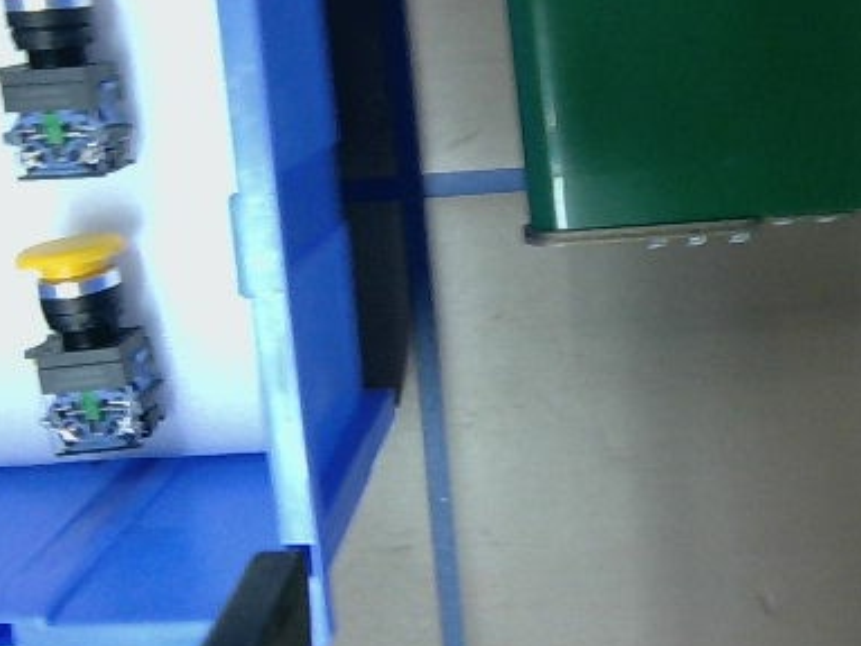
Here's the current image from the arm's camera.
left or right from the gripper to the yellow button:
Left.
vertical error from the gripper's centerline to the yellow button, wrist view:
Up by 12mm.
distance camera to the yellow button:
379mm.
